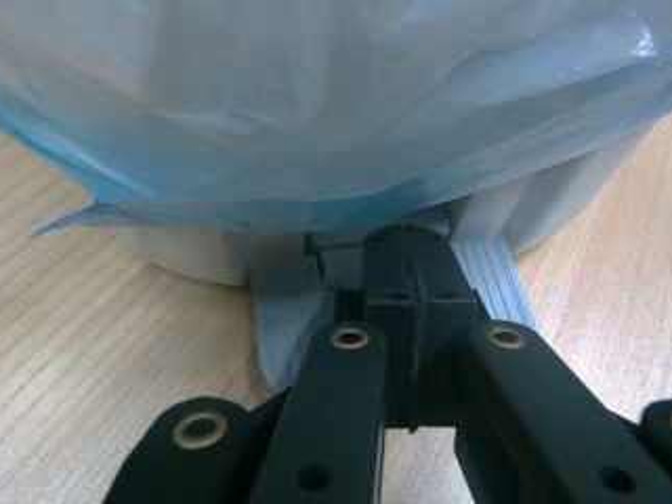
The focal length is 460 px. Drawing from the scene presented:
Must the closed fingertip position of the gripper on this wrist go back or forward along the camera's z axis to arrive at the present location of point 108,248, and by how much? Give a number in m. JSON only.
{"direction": "forward", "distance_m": 0.019}

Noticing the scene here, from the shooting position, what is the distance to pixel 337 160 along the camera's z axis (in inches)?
2.64

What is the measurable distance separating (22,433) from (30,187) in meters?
0.075

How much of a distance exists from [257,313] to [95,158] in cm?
4.2

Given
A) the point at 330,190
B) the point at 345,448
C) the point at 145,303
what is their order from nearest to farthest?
the point at 345,448 < the point at 330,190 < the point at 145,303

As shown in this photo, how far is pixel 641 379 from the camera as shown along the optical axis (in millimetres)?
115

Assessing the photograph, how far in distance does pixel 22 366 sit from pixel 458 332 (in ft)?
0.337

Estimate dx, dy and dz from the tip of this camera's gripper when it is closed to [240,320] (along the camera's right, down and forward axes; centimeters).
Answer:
(-4.1, 1.1, 0.8)

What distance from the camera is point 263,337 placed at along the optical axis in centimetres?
9.3

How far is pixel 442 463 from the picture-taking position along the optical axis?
102 millimetres

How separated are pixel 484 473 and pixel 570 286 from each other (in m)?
0.082

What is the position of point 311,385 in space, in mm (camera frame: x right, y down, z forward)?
(-3, 18, 61)

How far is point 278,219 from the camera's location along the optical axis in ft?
0.277

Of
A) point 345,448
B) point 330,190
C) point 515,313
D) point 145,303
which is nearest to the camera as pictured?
point 345,448

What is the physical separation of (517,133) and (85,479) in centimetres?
10.9

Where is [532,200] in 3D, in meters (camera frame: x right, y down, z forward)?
(0.048, -0.013, 0.110)

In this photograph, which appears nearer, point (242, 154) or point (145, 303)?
point (242, 154)

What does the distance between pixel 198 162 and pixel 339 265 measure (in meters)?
0.042

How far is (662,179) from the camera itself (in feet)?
0.518

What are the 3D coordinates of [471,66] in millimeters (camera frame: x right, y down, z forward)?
(17, -24, 57)

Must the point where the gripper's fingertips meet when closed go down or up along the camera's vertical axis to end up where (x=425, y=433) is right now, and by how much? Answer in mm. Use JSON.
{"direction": "down", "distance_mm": 35}

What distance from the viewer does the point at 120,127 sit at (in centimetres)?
6.3

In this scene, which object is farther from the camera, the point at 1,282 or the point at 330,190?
the point at 1,282

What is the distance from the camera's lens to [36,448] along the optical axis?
0.331 ft

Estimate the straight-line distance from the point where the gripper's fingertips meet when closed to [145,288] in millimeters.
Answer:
68

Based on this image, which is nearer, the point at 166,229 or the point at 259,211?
the point at 259,211

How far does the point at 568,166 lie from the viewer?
0.097 metres
